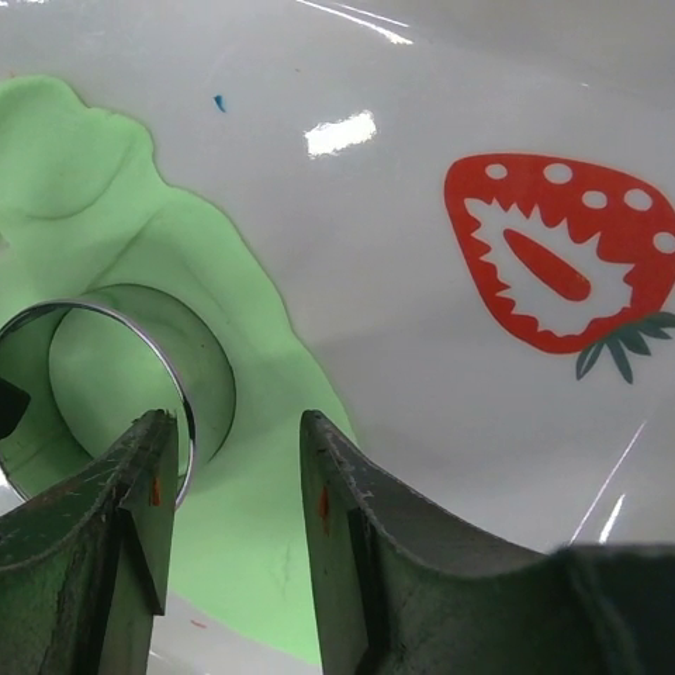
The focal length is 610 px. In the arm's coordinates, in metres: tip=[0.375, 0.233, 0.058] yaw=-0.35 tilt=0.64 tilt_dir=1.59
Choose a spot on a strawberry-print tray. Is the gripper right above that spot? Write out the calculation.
Strawberry-print tray: pixel (521, 182)
Where the gripper would land: (268, 378)
Gap right in the picture ≈ 0.064 m
Gap up in the picture ≈ 0.057 m
Picture right, in the arm's axes = (cos(yaw), sin(yaw)) = (cos(-0.35), sin(-0.35)) = (0.939, -0.343)
Picture up, in the arm's axes = (-sin(yaw), cos(yaw)) = (0.343, 0.939)
Move = gap right × picture right + gap up × picture up = 0.064 × (0.939, -0.343) + 0.057 × (0.343, 0.939) = (0.080, 0.032) m
Target = tip + move = (0.375, 0.233) + (0.080, 0.032) = (0.455, 0.265) m
Distance to move = √(0.080² + 0.032²) = 0.086 m
Lined up (within 0.02 m)? 0.086 ≥ 0.02, so no
